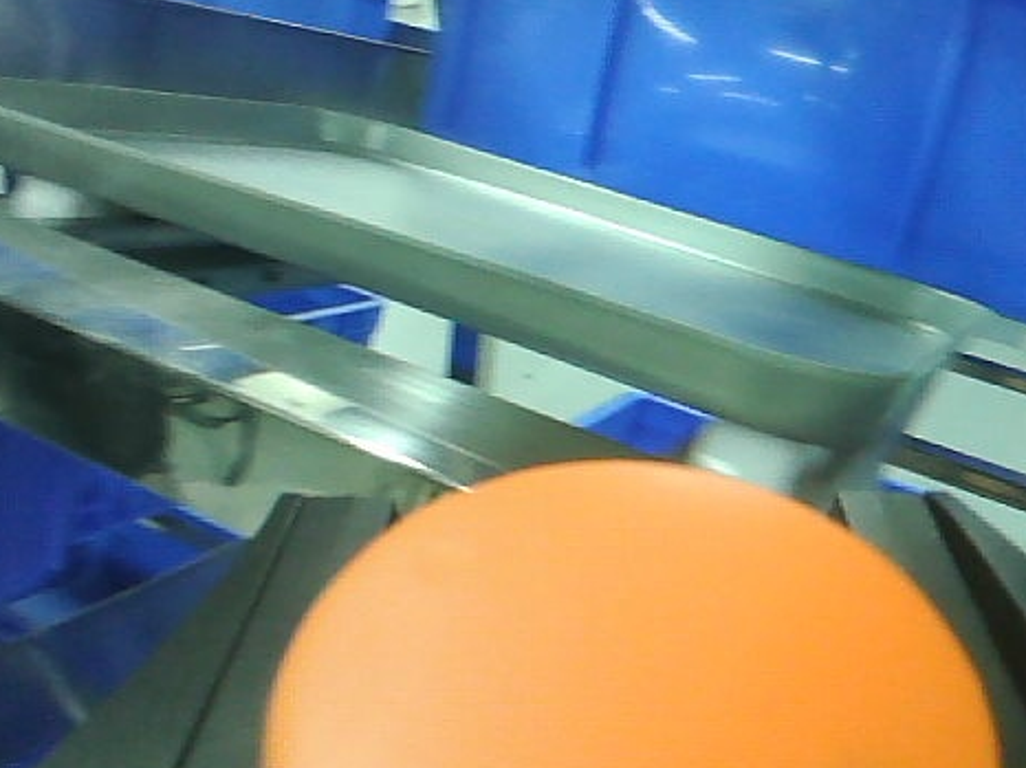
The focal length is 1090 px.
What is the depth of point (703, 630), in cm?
7.7
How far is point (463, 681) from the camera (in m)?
0.072
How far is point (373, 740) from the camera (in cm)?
6.8
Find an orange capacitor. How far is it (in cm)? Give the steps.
Location: (630, 648)
Endpoints: (287, 652), (965, 652)
Span in pixels = 965 - 287 = 678 px
Real span ~ 4.9 cm
Depth = focal length * real span / span in pixels = 1090 * 4.9 / 678 = 7.9 cm
